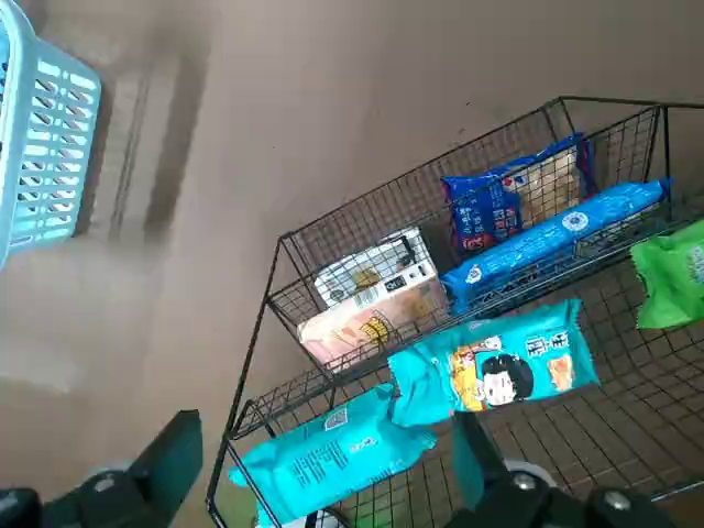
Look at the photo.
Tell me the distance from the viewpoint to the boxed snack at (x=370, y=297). I'd estimate 43.1 cm.
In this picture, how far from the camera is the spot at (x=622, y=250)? Maybe 22.4 cm.
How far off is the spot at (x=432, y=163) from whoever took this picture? I'd estimate 59.5 cm.
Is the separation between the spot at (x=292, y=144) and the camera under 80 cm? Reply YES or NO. YES
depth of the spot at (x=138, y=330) 66.5 cm from the camera.
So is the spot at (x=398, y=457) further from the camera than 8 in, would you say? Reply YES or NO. YES
